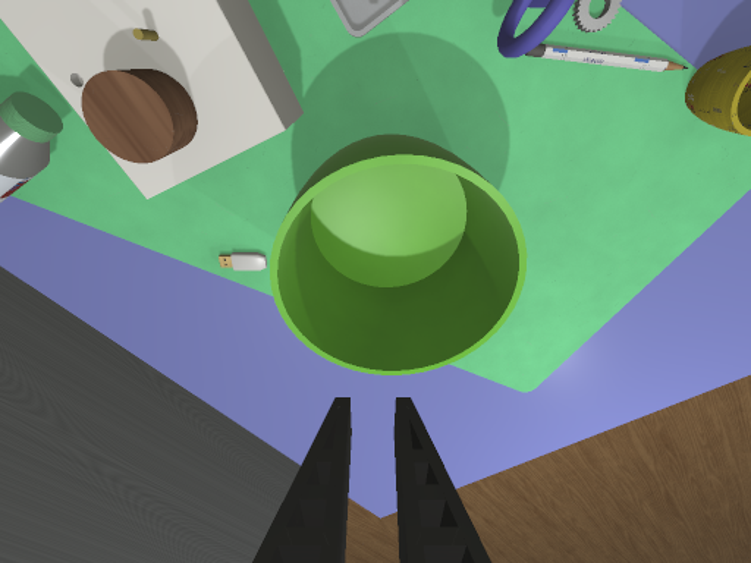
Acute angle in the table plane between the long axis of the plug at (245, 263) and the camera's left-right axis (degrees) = 2 deg
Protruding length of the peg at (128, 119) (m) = 0.03 metres
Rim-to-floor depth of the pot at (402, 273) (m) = 0.11 metres
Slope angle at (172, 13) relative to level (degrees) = 0 deg
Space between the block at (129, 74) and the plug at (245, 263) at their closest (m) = 0.08 metres
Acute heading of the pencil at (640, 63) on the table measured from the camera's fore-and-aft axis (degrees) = 82 deg
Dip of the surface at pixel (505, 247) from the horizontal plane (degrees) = 89 deg
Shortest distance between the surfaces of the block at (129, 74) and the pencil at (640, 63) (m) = 0.17 metres
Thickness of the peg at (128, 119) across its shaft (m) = 0.04 metres
